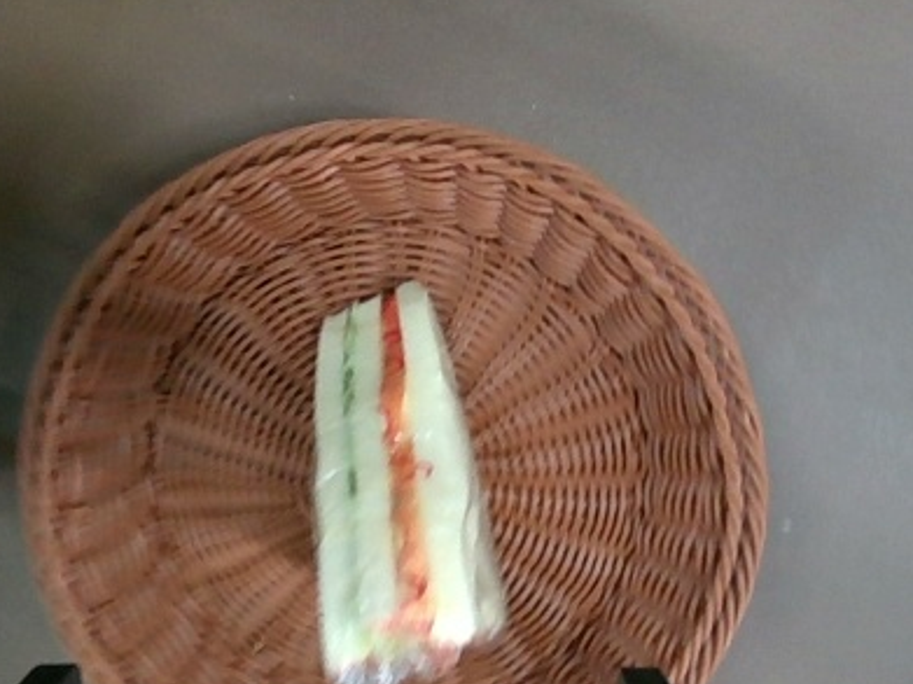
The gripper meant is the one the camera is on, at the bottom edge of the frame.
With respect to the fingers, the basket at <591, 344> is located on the right.
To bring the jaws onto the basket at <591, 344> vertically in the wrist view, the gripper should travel 3.5 cm up.
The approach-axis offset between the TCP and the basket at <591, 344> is 22.4 cm.
